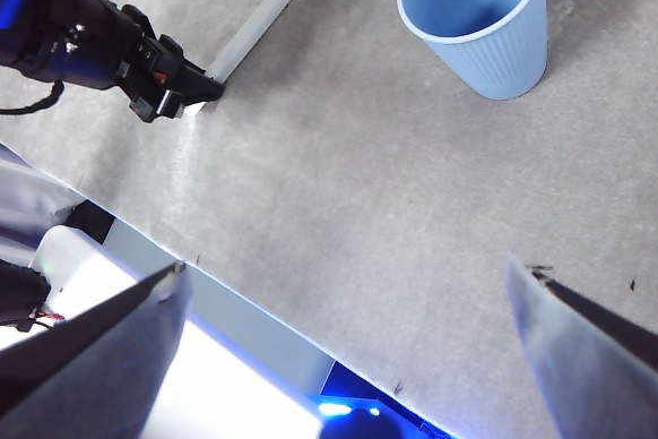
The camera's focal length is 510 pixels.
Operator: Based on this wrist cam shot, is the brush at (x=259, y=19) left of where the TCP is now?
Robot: Yes.
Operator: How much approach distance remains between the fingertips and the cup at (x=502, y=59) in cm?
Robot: 18.3cm.
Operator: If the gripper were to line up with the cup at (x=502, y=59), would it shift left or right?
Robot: Right.
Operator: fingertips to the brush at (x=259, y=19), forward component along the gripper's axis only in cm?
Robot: 41.3cm.
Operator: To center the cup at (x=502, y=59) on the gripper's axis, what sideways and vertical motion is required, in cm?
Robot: 8.7cm to the right, then 2.9cm up.
